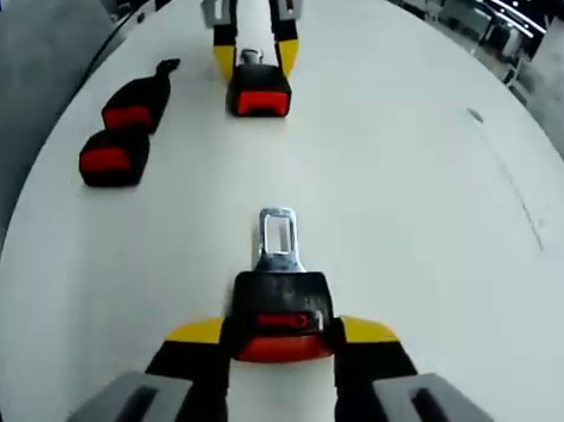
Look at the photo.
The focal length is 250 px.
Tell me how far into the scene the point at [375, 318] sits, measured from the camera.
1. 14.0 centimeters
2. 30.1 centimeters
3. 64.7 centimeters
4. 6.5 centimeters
1. 14.0 centimeters
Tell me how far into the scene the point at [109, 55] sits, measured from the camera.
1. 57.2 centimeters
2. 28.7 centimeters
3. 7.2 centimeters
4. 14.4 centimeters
2. 28.7 centimeters
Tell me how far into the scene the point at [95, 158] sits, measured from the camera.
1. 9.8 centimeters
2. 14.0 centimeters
2. 14.0 centimeters
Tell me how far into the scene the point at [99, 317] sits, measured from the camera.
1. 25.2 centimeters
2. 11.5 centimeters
2. 11.5 centimeters
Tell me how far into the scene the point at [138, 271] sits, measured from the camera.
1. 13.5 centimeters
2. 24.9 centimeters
1. 13.5 centimeters
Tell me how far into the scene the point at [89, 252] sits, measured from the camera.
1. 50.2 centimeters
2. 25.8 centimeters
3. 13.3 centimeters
3. 13.3 centimeters
